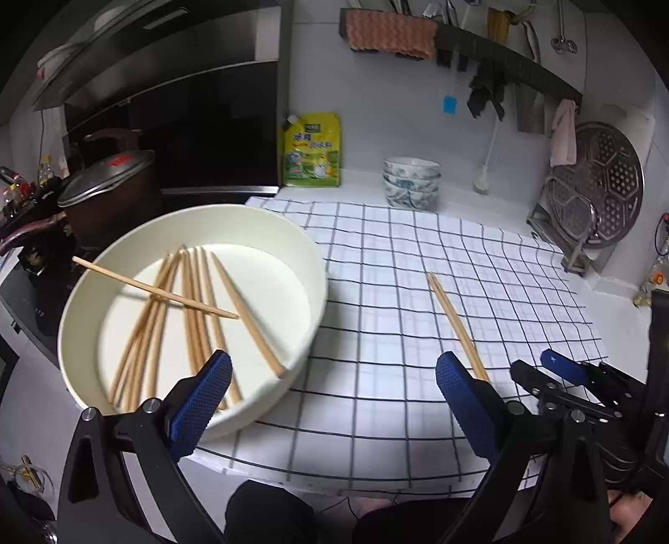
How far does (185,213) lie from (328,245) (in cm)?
21.5

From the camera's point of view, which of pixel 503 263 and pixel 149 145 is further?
pixel 149 145

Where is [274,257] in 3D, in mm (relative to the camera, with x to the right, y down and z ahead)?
(-76, -29, 317)

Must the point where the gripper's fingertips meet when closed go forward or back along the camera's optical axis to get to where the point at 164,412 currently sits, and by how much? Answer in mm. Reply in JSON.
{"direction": "back", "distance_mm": 69}

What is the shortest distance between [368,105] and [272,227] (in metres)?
0.388

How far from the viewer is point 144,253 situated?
278mm

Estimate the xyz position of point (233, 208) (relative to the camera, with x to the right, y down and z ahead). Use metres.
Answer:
(-0.131, -0.093, 0.305)

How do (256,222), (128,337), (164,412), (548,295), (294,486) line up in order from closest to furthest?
1. (164,412)
2. (294,486)
3. (128,337)
4. (256,222)
5. (548,295)

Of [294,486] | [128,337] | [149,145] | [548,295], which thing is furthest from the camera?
[149,145]

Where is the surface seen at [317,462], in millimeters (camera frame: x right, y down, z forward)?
(-14, 142, 165)

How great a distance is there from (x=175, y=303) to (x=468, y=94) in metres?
0.661

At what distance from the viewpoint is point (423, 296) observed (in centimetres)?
32.0

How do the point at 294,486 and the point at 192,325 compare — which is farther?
the point at 192,325

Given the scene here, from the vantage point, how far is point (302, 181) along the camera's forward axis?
0.552m

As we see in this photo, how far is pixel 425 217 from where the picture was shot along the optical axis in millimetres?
446

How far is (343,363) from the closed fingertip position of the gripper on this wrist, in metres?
0.123

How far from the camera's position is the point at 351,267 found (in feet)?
1.158

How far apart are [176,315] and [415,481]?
279mm

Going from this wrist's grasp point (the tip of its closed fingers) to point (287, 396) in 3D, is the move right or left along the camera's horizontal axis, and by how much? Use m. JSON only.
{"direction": "left", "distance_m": 0.042}

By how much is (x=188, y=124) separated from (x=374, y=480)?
0.684 meters

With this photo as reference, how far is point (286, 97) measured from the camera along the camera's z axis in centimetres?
45.0

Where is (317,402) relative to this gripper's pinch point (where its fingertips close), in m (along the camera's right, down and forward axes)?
(-0.014, 0.073, 0.079)

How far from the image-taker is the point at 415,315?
0.971 feet

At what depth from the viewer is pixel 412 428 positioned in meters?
0.193

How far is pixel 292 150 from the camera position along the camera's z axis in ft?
1.708

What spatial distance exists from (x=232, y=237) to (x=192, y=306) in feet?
0.408

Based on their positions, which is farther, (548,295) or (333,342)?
(548,295)
